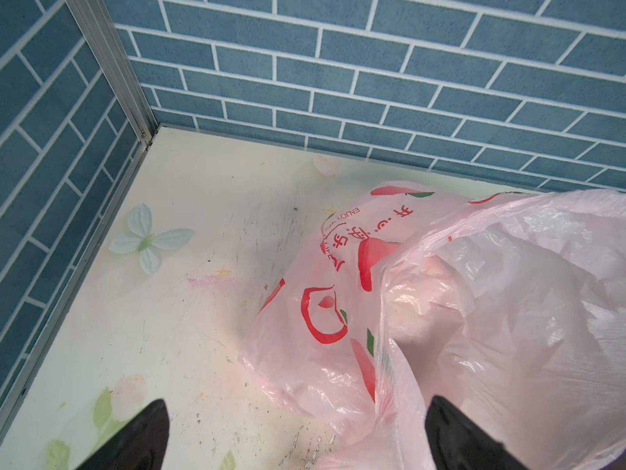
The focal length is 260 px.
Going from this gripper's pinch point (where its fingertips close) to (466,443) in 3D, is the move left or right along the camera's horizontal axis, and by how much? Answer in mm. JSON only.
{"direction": "right", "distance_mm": 48}

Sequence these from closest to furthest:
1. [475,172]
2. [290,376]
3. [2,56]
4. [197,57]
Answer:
[290,376]
[2,56]
[197,57]
[475,172]

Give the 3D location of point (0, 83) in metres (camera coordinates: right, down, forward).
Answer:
(-0.346, -0.158, 0.282)

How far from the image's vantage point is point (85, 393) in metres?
0.281

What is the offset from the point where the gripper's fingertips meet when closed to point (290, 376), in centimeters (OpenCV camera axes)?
(-1.3, 5.6, 12.6)

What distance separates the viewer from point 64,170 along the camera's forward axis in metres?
0.366

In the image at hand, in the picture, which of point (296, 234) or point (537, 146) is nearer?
point (296, 234)

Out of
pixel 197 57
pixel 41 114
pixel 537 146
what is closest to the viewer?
pixel 41 114

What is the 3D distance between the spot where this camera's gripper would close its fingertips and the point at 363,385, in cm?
13.2

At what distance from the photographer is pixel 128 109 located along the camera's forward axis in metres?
0.471

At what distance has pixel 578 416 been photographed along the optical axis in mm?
249

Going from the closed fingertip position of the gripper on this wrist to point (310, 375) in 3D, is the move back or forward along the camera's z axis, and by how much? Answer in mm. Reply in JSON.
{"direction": "forward", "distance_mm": 120}

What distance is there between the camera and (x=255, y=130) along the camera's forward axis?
1.726ft

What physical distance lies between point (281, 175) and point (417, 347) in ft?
1.102

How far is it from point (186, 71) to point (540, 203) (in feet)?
1.647

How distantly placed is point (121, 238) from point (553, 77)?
65.3cm

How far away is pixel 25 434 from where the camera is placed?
253 mm

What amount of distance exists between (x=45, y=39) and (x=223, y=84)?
0.224 meters

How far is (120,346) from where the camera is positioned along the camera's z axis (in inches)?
12.24

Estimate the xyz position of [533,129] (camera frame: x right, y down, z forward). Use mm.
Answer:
(356, -158, 466)

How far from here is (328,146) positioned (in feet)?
1.760

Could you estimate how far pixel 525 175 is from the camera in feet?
1.784

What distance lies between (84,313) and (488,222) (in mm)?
458

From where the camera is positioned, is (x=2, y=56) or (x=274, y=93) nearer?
(x=2, y=56)

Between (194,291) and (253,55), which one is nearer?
(194,291)

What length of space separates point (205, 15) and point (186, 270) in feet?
1.092

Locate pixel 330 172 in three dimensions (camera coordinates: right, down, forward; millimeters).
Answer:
(29, -102, 489)
